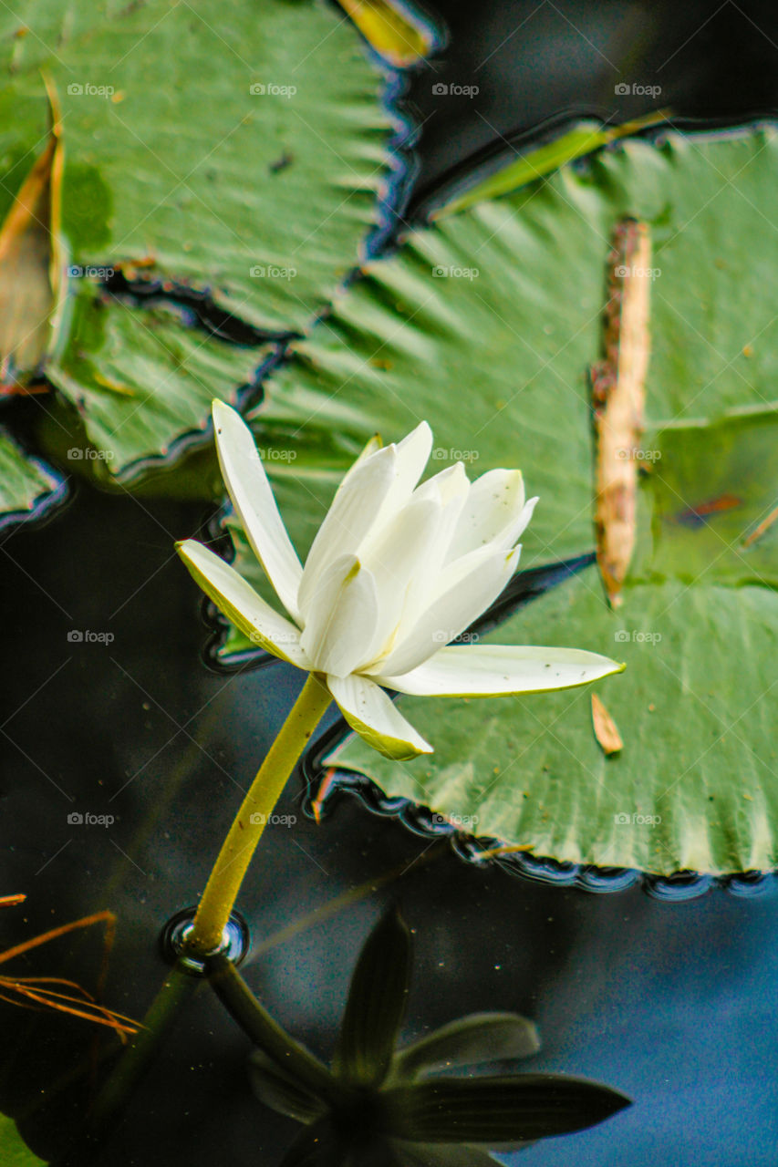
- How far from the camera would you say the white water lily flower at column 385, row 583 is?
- approx. 0.270 metres
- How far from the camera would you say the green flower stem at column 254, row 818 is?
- approx. 0.294 metres
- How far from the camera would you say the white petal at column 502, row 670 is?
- approx. 0.289 metres
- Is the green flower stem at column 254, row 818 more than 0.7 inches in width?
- no
